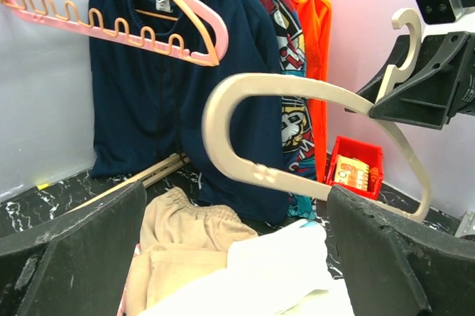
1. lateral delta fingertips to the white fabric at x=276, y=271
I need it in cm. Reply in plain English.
Maybe 6.2 centimeters right.
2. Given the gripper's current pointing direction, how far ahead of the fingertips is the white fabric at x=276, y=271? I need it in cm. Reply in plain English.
8.2 centimeters from the fingertips.
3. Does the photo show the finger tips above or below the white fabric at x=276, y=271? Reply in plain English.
The finger tips appear above the white fabric at x=276, y=271 in the photo.
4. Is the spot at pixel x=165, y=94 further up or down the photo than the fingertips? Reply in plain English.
The spot at pixel x=165, y=94 is further up in the photo.
